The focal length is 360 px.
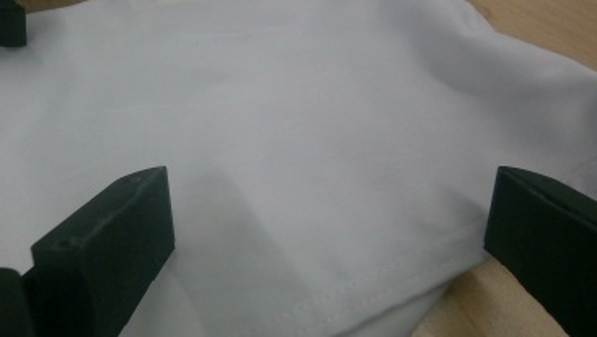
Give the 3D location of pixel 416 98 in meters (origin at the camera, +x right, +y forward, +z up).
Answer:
(0.043, 0.128, 0.026)

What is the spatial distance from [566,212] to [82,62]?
0.15 meters

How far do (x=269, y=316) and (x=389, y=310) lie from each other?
0.106ft

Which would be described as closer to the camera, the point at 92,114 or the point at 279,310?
the point at 279,310

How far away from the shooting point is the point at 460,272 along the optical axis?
0.10 m

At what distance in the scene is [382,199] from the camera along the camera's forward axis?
0.379ft

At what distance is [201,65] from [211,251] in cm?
7.4

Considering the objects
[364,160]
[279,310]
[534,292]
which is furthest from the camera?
[364,160]

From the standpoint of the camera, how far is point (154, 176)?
78 mm

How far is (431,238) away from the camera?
0.347ft

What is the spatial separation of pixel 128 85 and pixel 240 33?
0.05 meters

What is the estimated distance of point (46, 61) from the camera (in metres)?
0.13

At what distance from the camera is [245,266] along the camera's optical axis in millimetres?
106

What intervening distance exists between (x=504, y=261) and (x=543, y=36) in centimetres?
12.9

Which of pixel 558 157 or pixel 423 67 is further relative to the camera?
pixel 423 67

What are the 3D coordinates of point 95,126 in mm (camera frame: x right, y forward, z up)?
(-70, 122, 15)

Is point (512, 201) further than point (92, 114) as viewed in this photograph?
No

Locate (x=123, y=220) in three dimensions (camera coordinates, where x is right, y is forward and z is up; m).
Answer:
(-0.033, 0.067, -0.010)

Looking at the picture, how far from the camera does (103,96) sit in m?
0.13

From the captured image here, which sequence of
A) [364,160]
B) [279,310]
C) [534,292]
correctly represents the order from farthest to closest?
1. [364,160]
2. [279,310]
3. [534,292]

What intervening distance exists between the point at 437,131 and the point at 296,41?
69 mm

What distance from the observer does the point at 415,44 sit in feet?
0.44

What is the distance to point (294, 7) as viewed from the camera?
15.5 centimetres
